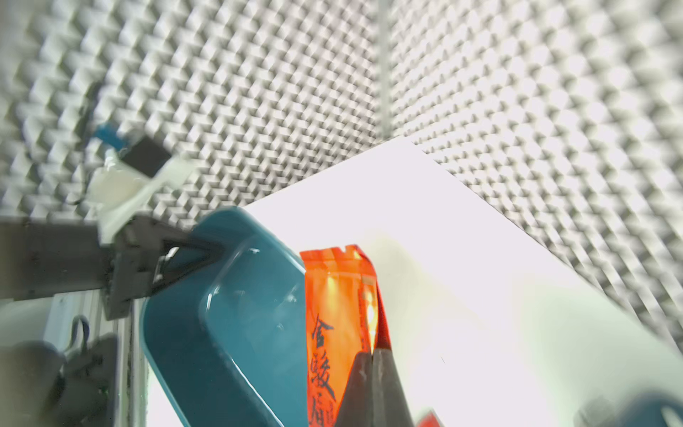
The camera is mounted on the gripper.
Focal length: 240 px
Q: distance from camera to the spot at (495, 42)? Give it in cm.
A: approx. 38.7 cm
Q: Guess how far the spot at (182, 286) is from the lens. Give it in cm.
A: approx. 28.4 cm
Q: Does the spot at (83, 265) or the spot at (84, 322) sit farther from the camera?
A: the spot at (84, 322)
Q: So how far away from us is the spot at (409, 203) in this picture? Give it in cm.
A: approx. 54.8 cm
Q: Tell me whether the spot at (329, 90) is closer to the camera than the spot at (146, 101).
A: no
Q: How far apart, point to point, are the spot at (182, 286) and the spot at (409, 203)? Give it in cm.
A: approx. 44.0 cm
